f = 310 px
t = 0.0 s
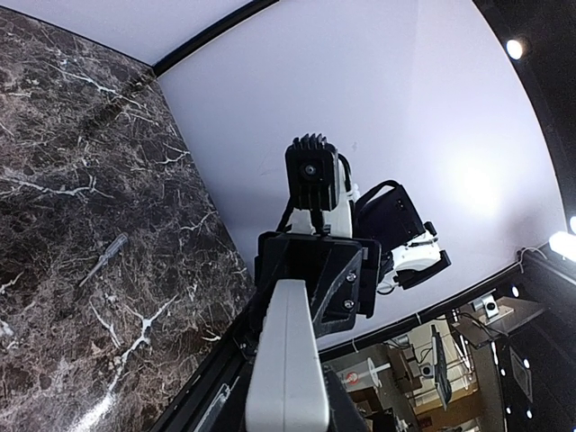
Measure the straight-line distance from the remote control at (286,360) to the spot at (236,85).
The estimated distance from the spot at (236,85) to the remote control at (286,360) is 0.856 m.
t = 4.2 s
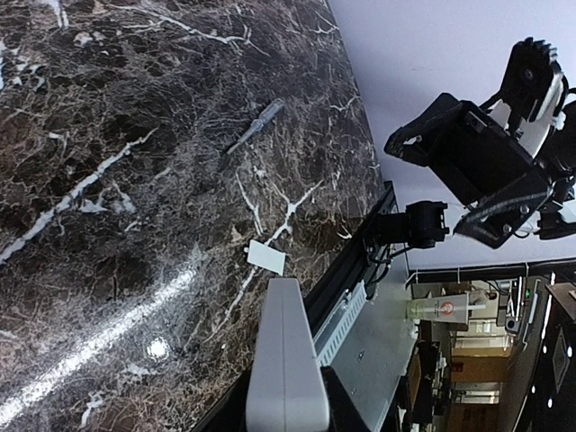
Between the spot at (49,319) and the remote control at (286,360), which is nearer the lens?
From the camera's viewpoint, the closer of the remote control at (286,360) and the spot at (49,319) is the remote control at (286,360).
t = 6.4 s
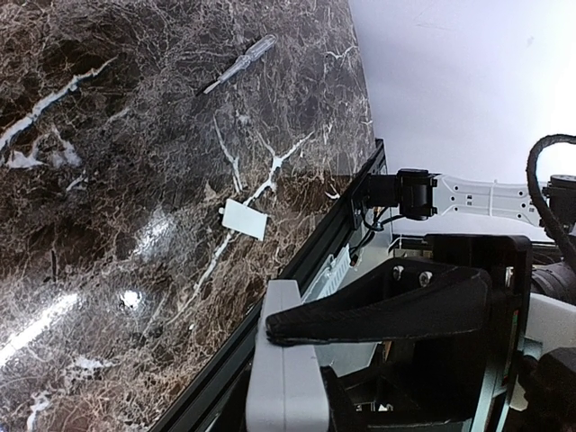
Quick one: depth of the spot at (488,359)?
The camera sees the spot at (488,359) at a depth of 0.089 m.
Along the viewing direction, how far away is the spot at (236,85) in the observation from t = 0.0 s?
Relative to the camera, the spot at (236,85) in the observation from t = 0.0 s sits at a depth of 0.820 m.
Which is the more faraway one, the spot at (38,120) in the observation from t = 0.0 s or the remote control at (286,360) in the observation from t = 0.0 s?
Depth comparison of the spot at (38,120) in the observation from t = 0.0 s and the remote control at (286,360) in the observation from t = 0.0 s: the farther is the spot at (38,120) in the observation from t = 0.0 s.
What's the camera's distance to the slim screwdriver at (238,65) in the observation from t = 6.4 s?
Relative to the camera, the slim screwdriver at (238,65) in the observation from t = 6.4 s sits at a depth of 0.249 m.
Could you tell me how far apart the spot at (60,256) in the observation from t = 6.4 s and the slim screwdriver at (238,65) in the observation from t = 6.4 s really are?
The spot at (60,256) in the observation from t = 6.4 s and the slim screwdriver at (238,65) in the observation from t = 6.4 s sit about 0.208 m from each other.
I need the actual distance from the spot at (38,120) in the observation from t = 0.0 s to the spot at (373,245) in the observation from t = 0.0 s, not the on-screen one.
The 3D distance between the spot at (38,120) in the observation from t = 0.0 s and the spot at (373,245) in the observation from t = 0.0 s comes to 0.473 m.
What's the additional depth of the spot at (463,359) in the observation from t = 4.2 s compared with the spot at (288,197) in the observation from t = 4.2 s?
Relative to the camera, the spot at (463,359) in the observation from t = 4.2 s is deeper than the spot at (288,197) in the observation from t = 4.2 s by 3.973 m.
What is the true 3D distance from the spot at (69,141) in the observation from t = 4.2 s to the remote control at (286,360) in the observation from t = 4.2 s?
From the spot at (69,141) in the observation from t = 4.2 s to the remote control at (286,360) in the observation from t = 4.2 s it is 0.192 m.
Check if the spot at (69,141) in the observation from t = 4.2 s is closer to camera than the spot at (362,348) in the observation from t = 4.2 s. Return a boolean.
true
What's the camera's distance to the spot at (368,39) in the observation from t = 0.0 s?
Along the camera's viewing axis, the spot at (368,39) in the observation from t = 0.0 s is 0.725 m out.
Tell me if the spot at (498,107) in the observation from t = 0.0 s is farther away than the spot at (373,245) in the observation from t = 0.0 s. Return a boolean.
true
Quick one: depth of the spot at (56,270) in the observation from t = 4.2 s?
The image puts the spot at (56,270) in the observation from t = 4.2 s at a depth of 0.158 m.
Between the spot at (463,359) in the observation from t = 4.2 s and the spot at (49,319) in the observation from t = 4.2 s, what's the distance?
From the spot at (463,359) in the observation from t = 4.2 s to the spot at (49,319) in the observation from t = 4.2 s it is 5.889 m.
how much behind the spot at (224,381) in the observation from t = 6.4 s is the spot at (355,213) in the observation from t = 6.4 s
The spot at (355,213) in the observation from t = 6.4 s is more remote from the camera than the spot at (224,381) in the observation from t = 6.4 s by 0.259 m.
